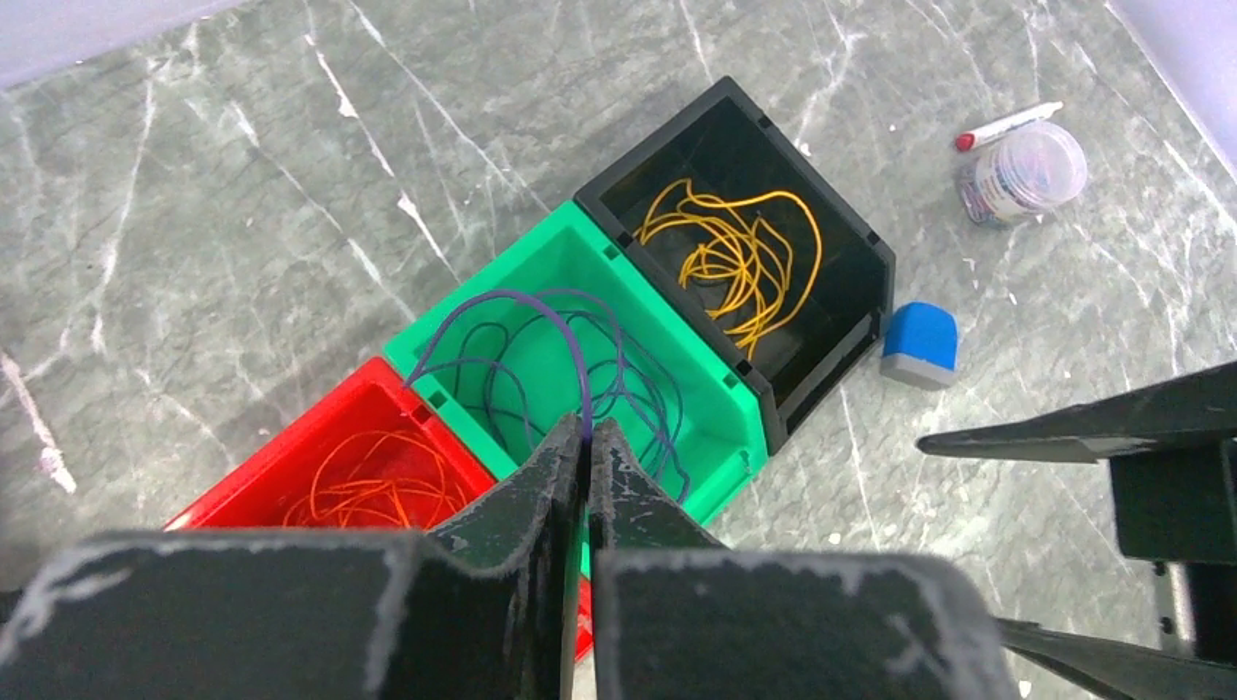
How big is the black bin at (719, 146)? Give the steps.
Actual size ~ 18.0 cm
Edge pixels: (657, 130), (845, 370)
Size in the image = sqrt((845 - 657)**2 + (370 - 130)**2) = 305 px
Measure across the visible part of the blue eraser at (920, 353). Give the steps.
Actual size ~ 5.6 cm
Edge pixels: (915, 385), (929, 303)
Size in the image = sqrt((929 - 915)**2 + (385 - 303)**2) = 83 px
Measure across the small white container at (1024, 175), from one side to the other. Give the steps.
Actual size ~ 5.7 cm
Edge pixels: (1002, 138), (1040, 214)
Size in the image = sqrt((1040 - 1002)**2 + (214 - 138)**2) = 85 px
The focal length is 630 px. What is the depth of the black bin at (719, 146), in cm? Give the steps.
Depth = focal length * actual size / size in the image = 630 * 18.0 / 305 = 37.2 cm
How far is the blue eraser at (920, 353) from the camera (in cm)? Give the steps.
Depth = focal length * actual size / size in the image = 630 * 5.6 / 83 = 42.5 cm
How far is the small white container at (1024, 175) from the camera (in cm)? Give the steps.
Depth = focal length * actual size / size in the image = 630 * 5.7 / 85 = 42.2 cm
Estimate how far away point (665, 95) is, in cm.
43.4
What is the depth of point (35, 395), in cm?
32.6
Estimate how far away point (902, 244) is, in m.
0.449
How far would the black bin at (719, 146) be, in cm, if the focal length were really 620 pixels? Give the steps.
Depth = focal length * actual size / size in the image = 620 * 18.0 / 305 = 36.6 cm
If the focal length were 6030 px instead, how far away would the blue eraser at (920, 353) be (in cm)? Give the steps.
Depth = focal length * actual size / size in the image = 6030 * 5.6 / 83 = 406.8 cm
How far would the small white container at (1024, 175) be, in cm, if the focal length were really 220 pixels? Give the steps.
Depth = focal length * actual size / size in the image = 220 * 5.7 / 85 = 14.8 cm
